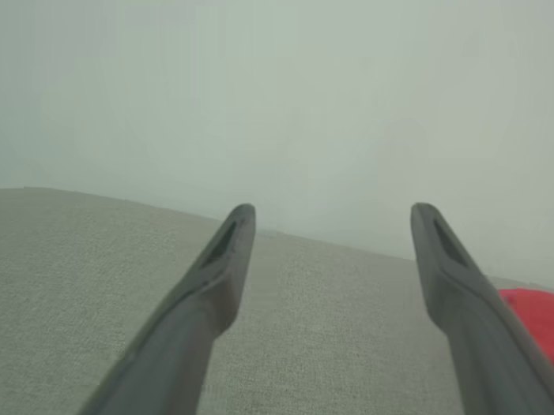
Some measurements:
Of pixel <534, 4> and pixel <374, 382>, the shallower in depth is pixel <374, 382>.
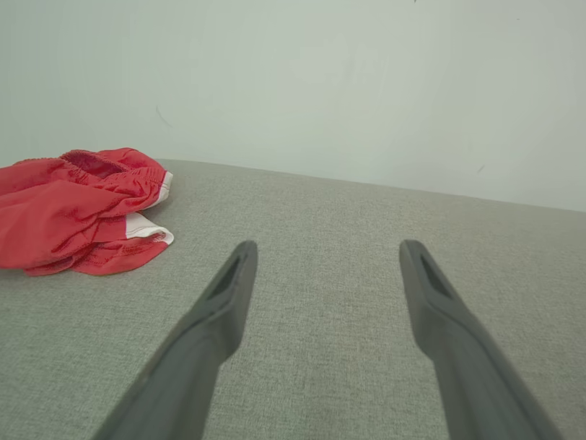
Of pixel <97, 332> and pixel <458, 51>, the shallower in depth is pixel <97, 332>.
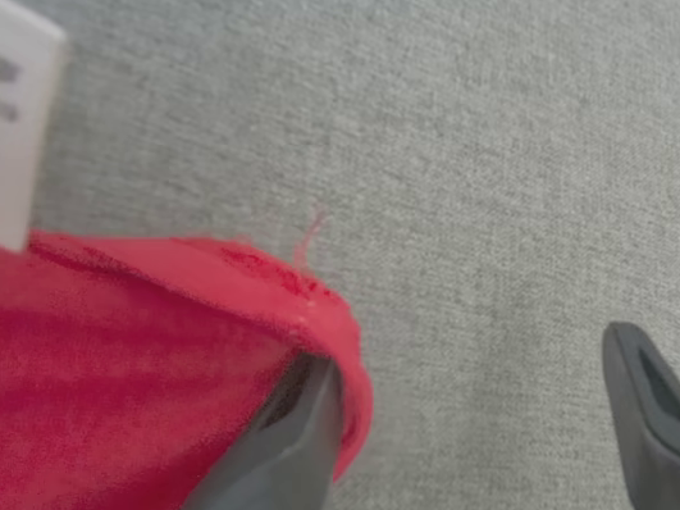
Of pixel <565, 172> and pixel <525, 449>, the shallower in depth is pixel <525, 449>.
